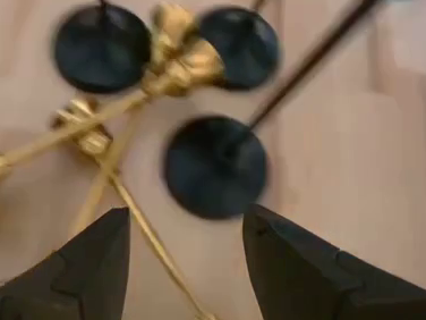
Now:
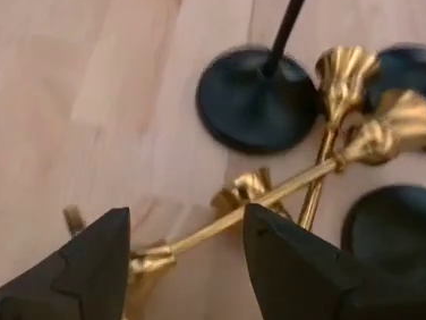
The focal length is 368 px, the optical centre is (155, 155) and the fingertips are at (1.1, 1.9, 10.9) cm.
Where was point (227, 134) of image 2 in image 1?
[75, 77]
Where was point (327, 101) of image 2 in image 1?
[152, 48]
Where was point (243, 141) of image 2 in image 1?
[88, 82]
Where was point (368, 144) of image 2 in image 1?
[172, 81]
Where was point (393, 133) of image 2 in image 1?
[189, 72]
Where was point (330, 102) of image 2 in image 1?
[153, 48]
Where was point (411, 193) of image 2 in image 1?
[216, 122]
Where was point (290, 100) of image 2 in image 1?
[127, 48]
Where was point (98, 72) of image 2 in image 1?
out of view
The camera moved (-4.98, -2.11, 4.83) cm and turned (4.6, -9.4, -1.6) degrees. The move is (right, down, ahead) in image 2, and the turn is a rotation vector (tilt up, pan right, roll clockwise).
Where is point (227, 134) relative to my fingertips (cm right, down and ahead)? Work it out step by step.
Match in image 1: (75, 77)
Lens distortion: small
Corrected for the turn = (75, 77) rotated by (-4.6, 9.4, 1.6) degrees = (139, 107)
Disparity in x = 139 − 227 = -88 px
Pixels from centre = 139 − 155 = -16 px
Depth = (focal length × move right − pixels from centre × move ahead) / disparity = (368 × (-4.98) − (-16) × 4.83) / (-88) = (-1832.64 − (-77.28)) / (-88) = -1755.36 / (-88) = 19.9 cm
Right of the camera = (x − centre x) × depth / focal length = (227 − 155) × 19.9 / 368 = 3.9 cm
Down from the camera = (y − centre y) × depth / focal length = (134 − 155) × 19.9 / 368 = -1.1 cm
From the fingertips = (right, down, depth) − fingertips = (3.9, -1.1, 19.9) − (1.1, 1.9, 10.9) = (2.8, -3.0, 9.0) cm
Between the fingers? no
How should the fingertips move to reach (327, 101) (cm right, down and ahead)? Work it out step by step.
Match in image 1: (152, 48)
Lens distortion: small
Corrected for the turn = (152, 48) rotated by (-4.6, 9.4, 1.6) degrees = (215, 79)
Disparity in x = 215 − 327 = -112 px
Pixels from centre = 215 − 155 = 60 px
Depth = (focal length × move right − pixels from centre × move ahead) / disparity = (368 × (-4.98) − 60 × 4.83) / (-112) = (-1832.64 − 289.8) / (-112) = -2122.44 / (-112) = 19.0 cm
Right of the camera = (x − centre x) × depth / focal length = (327 − 155) × 19.0 / 368 = 8.9 cm
Down from the camera = (y − centre y) × depth / focal length = (101 − 155) × 19.0 / 368 = -2.8 cm
From the fingertips = (right, down, depth) − fingertips = (8.9, -2.8, 19.0) − (1.1, 1.9, 10.9) = (7.8, -4.7, 8.1) cm
Between the fingers? no
